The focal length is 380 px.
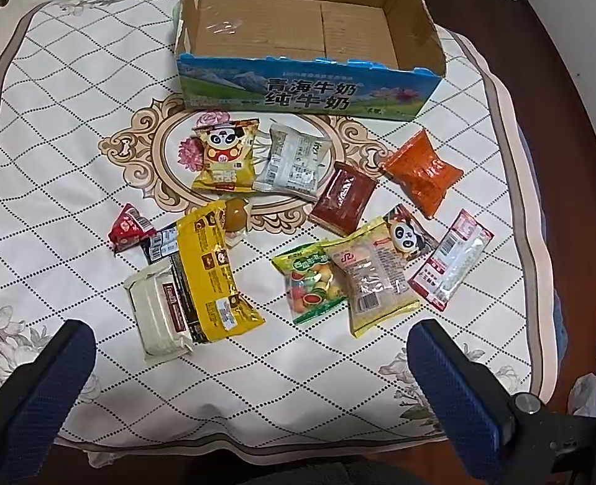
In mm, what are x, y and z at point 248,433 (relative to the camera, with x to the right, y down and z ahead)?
(-46, 205, 367)

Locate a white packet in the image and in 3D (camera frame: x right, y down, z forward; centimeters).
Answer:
(157, 318), at (-14.2, 8.0, 36.6)

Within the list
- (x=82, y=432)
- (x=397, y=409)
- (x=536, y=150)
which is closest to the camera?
(x=82, y=432)

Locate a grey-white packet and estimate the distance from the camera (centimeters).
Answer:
(292, 165), 41.1 centimeters

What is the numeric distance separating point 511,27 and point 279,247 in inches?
92.63

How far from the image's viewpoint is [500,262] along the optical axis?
0.449 m

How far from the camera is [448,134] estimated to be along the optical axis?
0.483 meters

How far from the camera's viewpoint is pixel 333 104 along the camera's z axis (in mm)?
426

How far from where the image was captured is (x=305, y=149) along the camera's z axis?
419 millimetres

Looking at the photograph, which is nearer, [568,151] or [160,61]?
[160,61]

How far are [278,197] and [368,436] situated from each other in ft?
0.945

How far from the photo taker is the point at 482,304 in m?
0.435

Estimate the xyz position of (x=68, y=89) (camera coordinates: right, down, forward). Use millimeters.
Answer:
(-279, -186, 376)

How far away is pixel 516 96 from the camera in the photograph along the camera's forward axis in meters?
1.627

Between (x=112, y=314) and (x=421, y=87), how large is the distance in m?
0.426

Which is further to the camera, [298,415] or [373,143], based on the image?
[373,143]

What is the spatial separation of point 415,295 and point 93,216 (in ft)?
1.222

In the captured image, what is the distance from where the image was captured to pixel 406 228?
43.5 centimetres

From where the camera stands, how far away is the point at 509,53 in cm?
172.5
